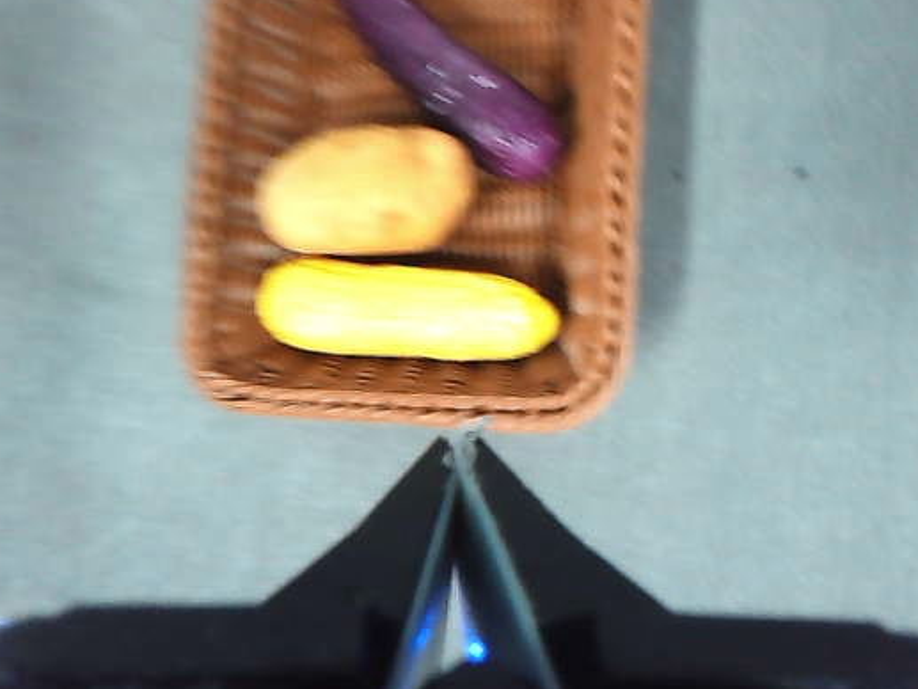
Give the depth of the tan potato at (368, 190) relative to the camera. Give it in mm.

326 mm

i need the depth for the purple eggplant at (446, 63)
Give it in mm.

342 mm

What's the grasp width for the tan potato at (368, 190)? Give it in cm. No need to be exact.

5 cm

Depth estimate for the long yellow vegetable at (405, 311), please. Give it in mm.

338 mm

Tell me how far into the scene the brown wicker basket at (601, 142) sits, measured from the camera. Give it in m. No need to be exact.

0.32 m

